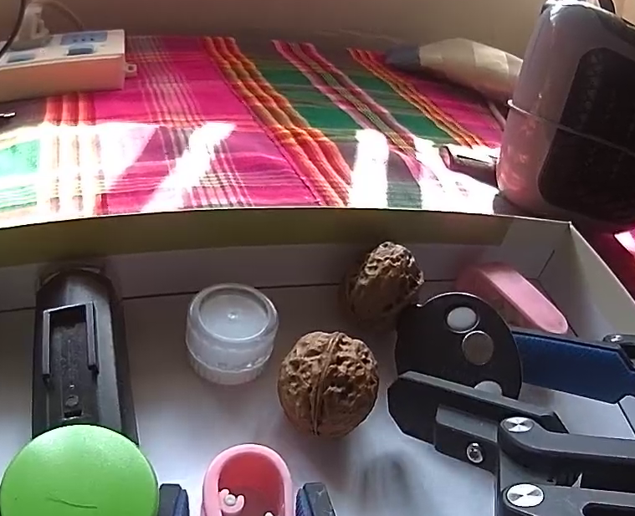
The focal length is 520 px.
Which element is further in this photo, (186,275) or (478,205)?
(478,205)

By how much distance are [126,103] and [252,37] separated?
0.216 m

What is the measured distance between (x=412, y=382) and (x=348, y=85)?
12.26 inches

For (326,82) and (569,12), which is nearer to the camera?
(569,12)

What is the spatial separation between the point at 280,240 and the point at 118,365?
0.071 metres

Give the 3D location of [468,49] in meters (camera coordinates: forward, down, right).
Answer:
(0.450, -0.202, 0.146)

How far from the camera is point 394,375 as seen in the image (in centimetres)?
16.7

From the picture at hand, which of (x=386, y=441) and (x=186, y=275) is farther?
(x=186, y=275)

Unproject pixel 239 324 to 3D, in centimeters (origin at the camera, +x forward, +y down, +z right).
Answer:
(14.5, 1.9, -2.2)

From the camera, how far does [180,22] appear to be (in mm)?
456

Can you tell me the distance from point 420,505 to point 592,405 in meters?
0.097

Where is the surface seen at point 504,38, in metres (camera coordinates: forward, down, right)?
(0.575, -0.280, 0.237)

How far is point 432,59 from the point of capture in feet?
1.501

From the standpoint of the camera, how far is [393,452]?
14.4 centimetres

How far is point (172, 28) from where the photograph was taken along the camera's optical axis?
17.95 inches

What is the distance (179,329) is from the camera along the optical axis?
6.35 inches

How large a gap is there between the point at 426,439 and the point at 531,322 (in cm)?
6.4

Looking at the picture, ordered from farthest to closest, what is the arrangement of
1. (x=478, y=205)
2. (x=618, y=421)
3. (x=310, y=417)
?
(x=478, y=205) > (x=618, y=421) > (x=310, y=417)

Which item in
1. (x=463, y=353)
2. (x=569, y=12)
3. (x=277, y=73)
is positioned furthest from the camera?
(x=277, y=73)

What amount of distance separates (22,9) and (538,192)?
1.089 feet

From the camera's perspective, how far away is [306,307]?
182 mm

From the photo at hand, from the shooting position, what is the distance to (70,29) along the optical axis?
0.375 metres

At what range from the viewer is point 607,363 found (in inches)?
5.64
